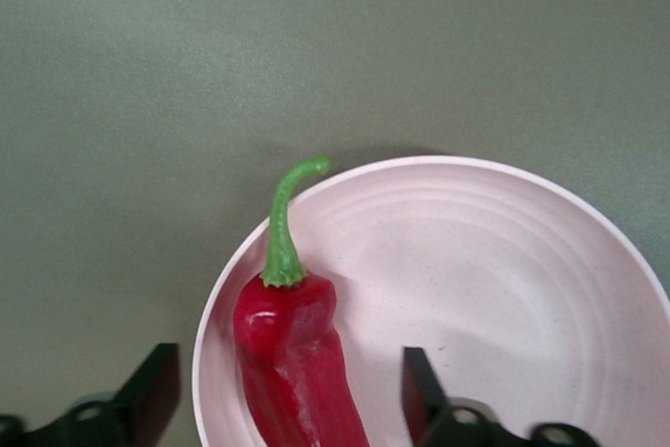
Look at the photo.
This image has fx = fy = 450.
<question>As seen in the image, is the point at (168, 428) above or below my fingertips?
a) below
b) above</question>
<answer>a)</answer>
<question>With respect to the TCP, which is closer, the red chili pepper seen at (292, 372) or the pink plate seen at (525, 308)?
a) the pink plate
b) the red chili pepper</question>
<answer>b)</answer>
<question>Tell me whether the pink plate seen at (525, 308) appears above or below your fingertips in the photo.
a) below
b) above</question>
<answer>b)</answer>
